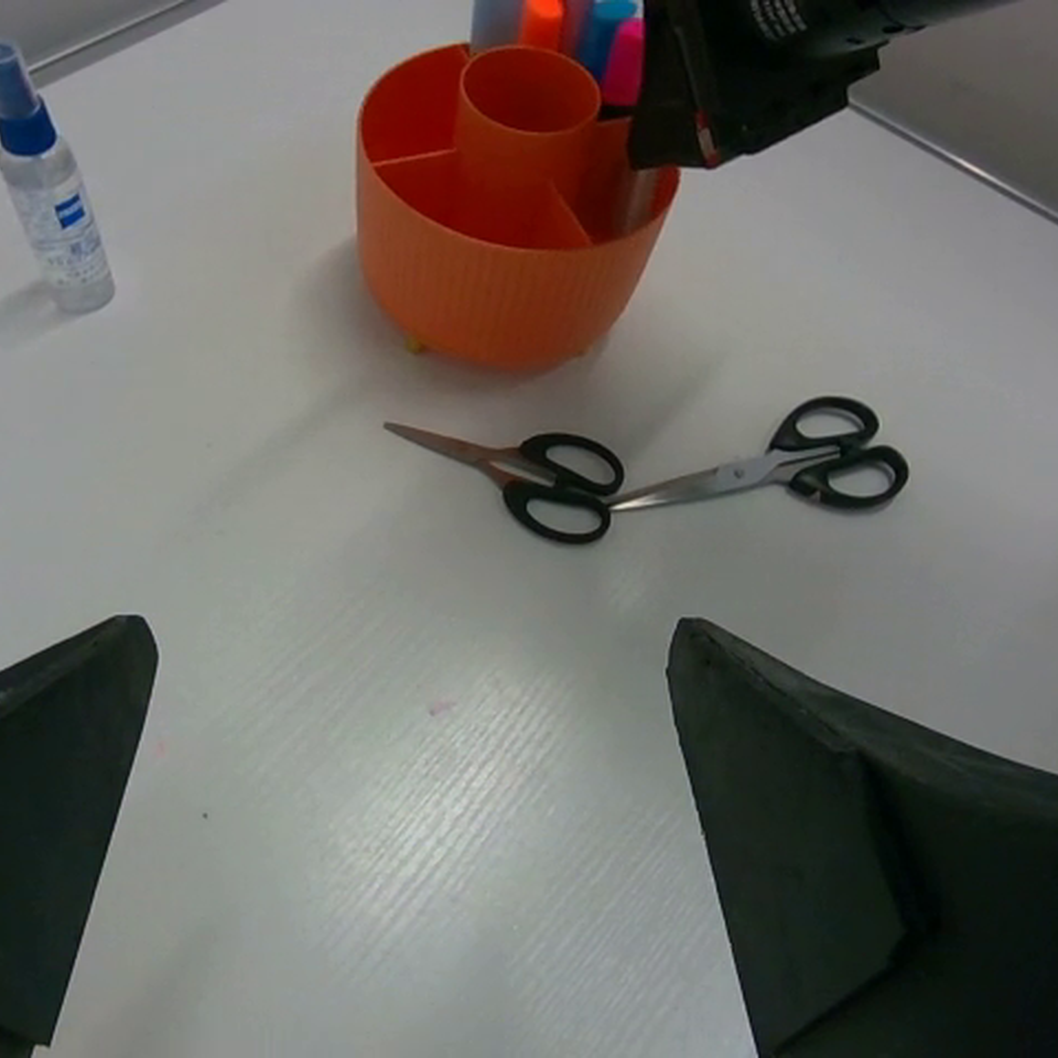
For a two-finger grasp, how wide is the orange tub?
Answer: about 13.5 cm
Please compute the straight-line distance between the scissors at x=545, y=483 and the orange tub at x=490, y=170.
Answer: about 14.1 cm
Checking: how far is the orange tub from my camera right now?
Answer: about 36.8 cm
